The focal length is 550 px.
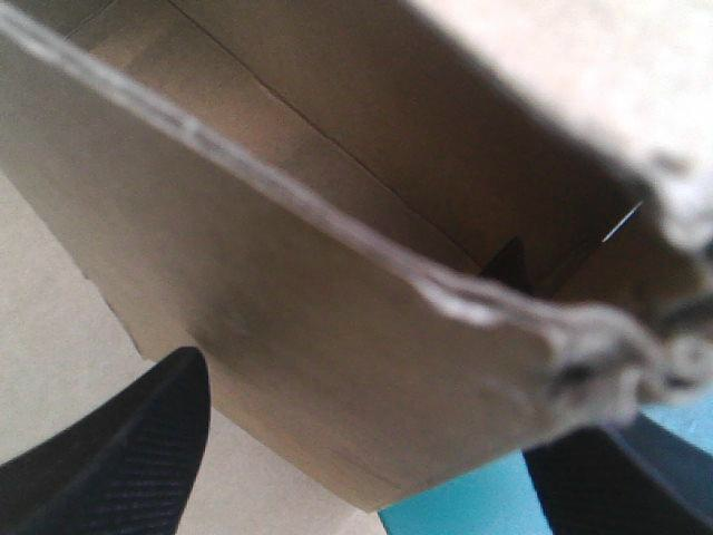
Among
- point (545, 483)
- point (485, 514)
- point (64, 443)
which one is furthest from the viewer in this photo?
point (485, 514)

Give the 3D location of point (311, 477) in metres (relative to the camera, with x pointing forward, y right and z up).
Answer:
(0.214, -0.017, -0.091)

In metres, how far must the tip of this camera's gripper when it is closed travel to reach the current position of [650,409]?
0.15

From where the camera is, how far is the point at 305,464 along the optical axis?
0.20 metres

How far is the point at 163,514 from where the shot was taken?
9.9cm

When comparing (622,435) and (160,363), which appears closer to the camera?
(622,435)

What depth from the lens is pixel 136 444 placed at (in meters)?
0.09

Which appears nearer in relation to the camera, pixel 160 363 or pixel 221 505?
pixel 160 363

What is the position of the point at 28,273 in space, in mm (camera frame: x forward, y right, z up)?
(256, -150, -15)

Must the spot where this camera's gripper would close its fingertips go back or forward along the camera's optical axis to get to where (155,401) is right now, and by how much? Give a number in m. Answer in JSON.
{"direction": "back", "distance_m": 0.028}

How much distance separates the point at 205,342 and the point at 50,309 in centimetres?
15.9

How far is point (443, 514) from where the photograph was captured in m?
0.21

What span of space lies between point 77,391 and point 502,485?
18.0 centimetres

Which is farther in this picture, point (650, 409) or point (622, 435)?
point (650, 409)

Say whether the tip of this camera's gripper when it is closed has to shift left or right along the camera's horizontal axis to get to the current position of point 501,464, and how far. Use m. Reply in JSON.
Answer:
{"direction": "right", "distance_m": 0.055}

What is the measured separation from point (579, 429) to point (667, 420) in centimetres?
15.1

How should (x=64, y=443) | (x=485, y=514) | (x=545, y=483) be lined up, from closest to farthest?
(x=64, y=443), (x=545, y=483), (x=485, y=514)

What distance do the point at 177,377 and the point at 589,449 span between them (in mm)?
72

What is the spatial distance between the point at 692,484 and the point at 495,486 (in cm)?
15.5

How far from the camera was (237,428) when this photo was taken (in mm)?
226

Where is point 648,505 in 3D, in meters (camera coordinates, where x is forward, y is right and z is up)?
(0.072, 0.038, -0.034)

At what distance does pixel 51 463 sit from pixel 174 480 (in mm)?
32

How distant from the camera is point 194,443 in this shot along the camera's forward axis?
0.369ft

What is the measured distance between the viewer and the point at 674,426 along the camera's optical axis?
0.21 m

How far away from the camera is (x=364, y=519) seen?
0.21 meters

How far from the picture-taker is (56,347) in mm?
244

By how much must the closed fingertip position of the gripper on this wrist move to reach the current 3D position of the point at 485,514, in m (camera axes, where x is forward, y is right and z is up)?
(0.088, 0.048, -0.071)
